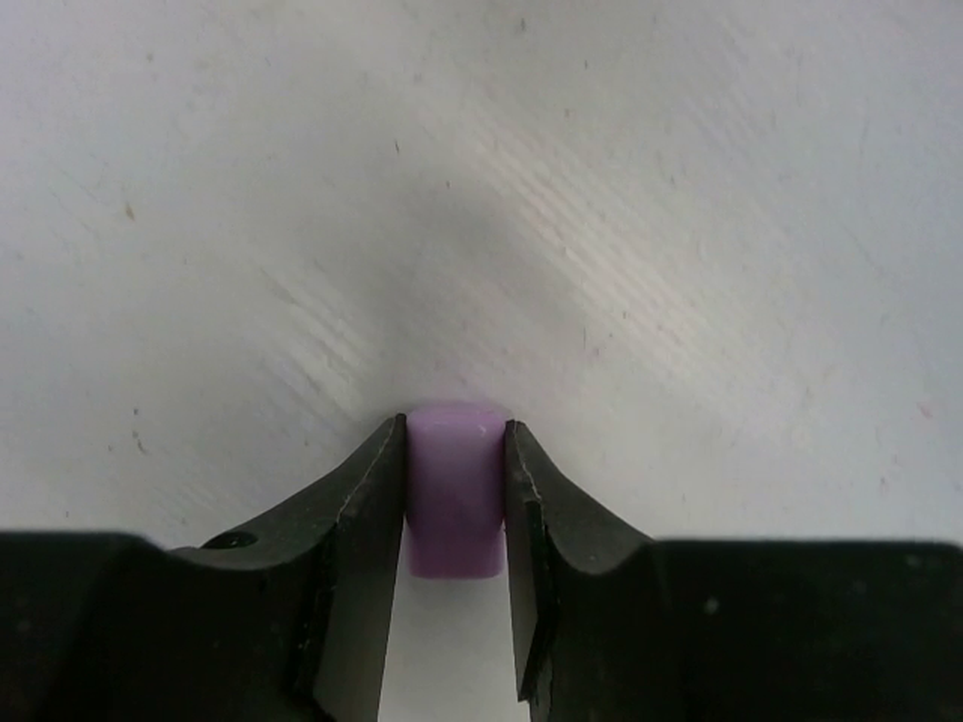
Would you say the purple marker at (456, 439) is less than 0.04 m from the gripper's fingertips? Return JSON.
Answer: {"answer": true}
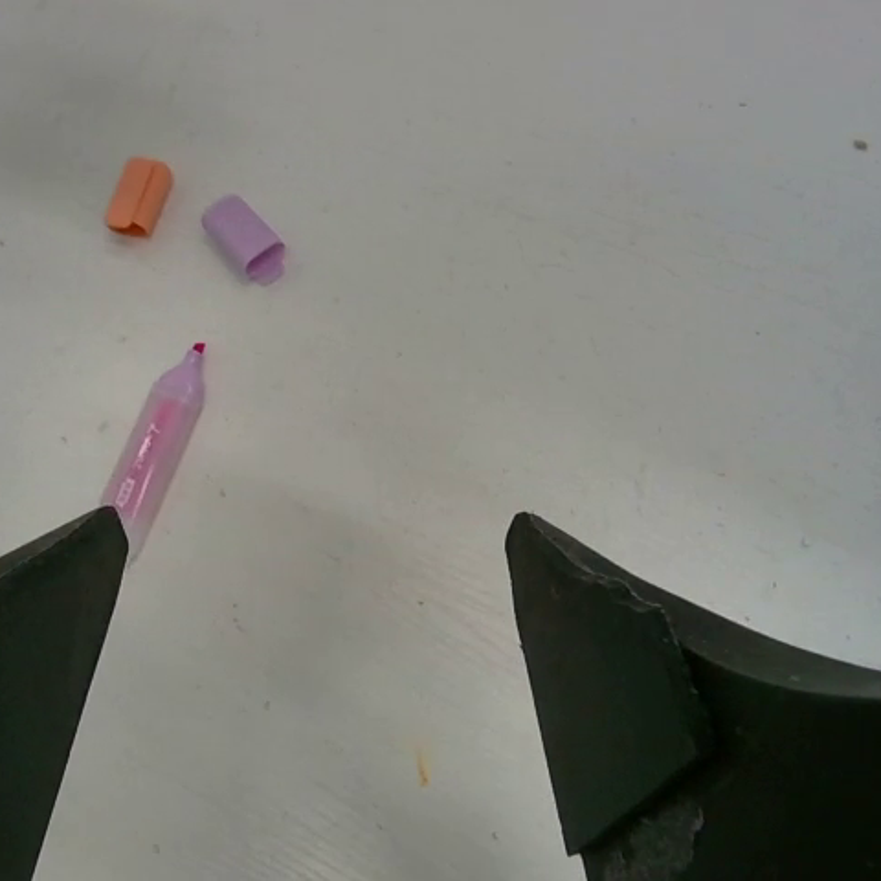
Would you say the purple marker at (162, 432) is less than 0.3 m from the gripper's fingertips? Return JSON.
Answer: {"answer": true}
